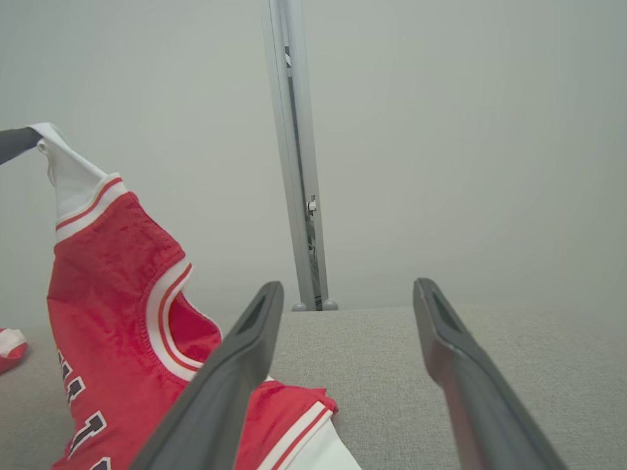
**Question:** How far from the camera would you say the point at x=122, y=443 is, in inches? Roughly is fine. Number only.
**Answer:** 9

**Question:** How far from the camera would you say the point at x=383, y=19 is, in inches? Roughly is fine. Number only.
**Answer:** 23

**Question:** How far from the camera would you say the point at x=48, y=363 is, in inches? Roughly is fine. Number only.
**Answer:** 16

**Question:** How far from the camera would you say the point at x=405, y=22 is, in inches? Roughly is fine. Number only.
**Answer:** 23

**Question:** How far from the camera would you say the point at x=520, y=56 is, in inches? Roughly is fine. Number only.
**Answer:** 22

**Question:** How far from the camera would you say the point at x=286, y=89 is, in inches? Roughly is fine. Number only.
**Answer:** 25

